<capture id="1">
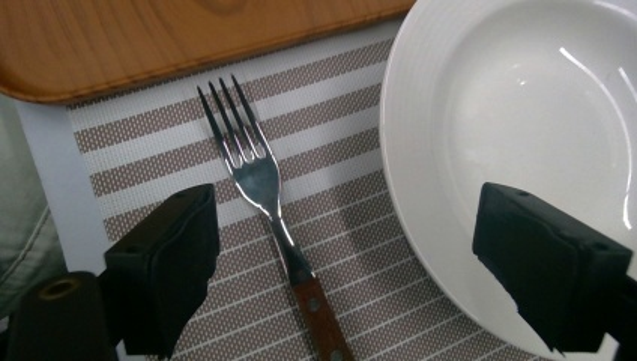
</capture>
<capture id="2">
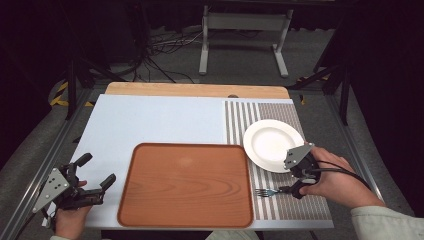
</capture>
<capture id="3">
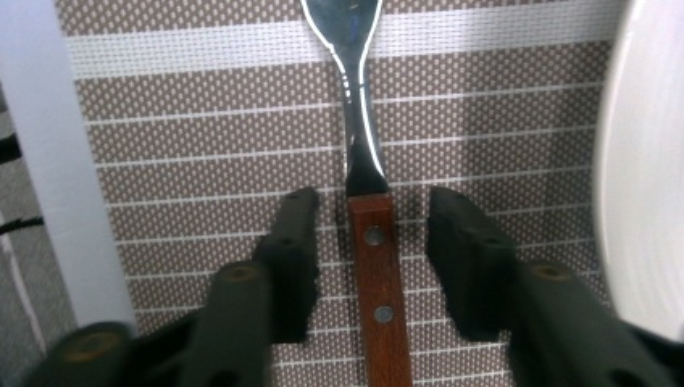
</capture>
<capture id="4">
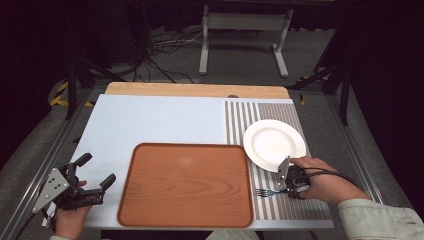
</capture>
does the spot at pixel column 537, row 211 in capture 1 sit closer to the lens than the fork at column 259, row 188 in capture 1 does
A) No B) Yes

B) Yes

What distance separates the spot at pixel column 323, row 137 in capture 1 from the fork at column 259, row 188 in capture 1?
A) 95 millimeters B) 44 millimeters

B) 44 millimeters

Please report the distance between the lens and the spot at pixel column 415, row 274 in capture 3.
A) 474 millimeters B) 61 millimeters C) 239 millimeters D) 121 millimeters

D) 121 millimeters

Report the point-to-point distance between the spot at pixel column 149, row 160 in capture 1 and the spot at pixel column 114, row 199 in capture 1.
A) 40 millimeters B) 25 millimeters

B) 25 millimeters

